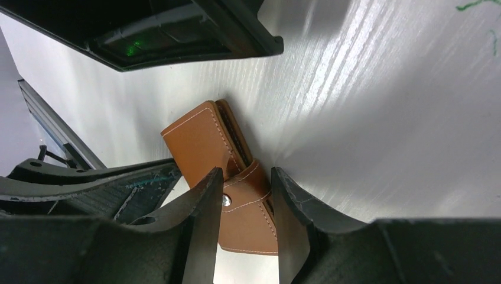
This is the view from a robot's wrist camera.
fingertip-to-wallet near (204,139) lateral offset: left 2.7 centimetres
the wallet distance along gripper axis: 2.1 centimetres
